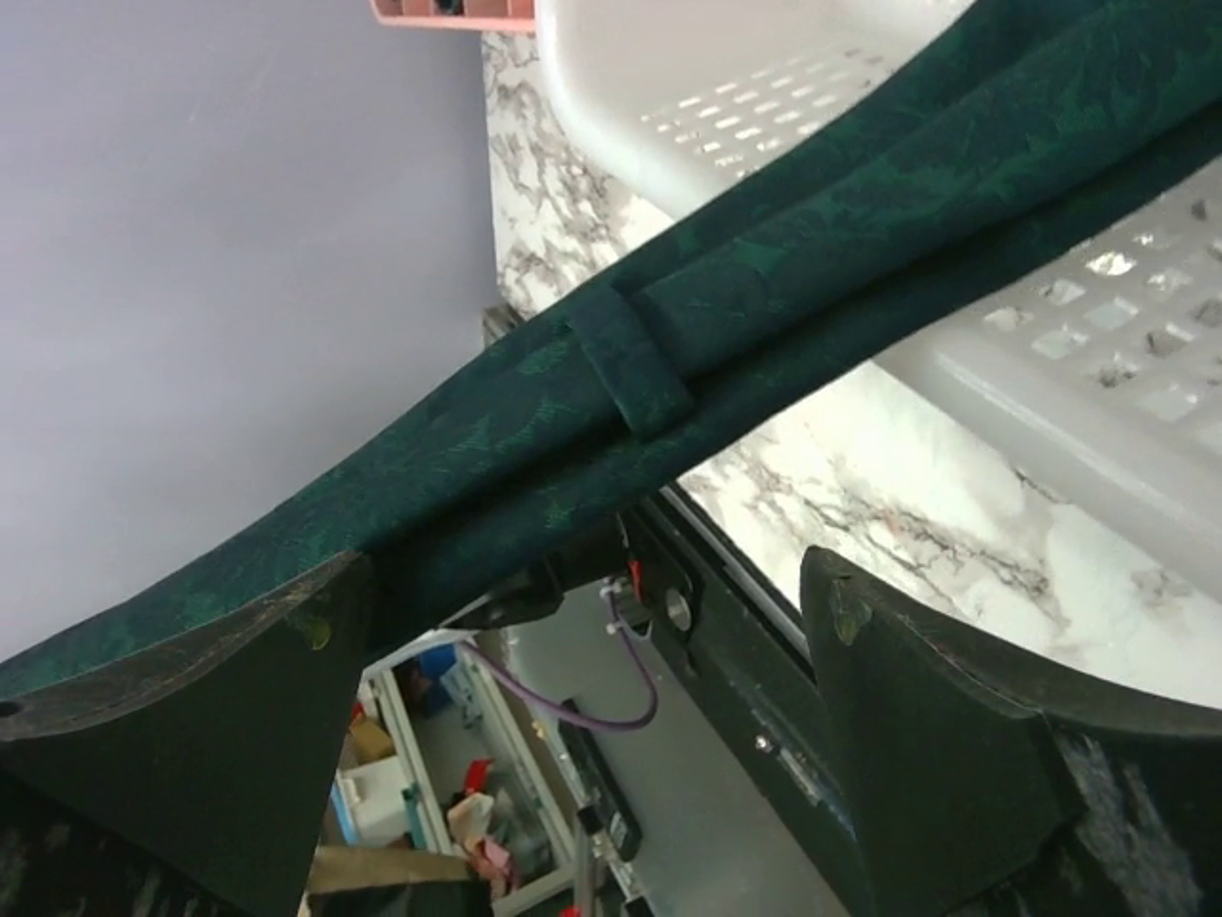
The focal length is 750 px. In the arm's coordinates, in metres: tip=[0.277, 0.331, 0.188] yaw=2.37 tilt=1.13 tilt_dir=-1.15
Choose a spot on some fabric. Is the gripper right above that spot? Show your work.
Fabric: at (1045, 119)
Where the gripper would land: (1121, 390)
Gap right in the picture ≈ 0.019 m (measured parallel to the ground, though from here the point appears left of the landing spot)
Gap up in the picture ≈ 0.078 m
Picture right, in the arm's axes = (cos(yaw), sin(yaw)) = (cos(2.37), sin(2.37)) = (-0.717, 0.697)
Picture up, in the arm's axes = (-sin(yaw), cos(yaw)) = (-0.697, -0.717)
Move = gap right × picture right + gap up × picture up = 0.019 × (-0.717, 0.697) + 0.078 × (-0.697, -0.717) = (-0.068, -0.043) m
New position = tip + move = (0.277, 0.331) + (-0.068, -0.043) = (0.209, 0.288) m
Length of the move = √((-0.068)² + (-0.043)²) = 0.080 m
Lined up (within 0.02 m)? 0.080 ≥ 0.02, so no
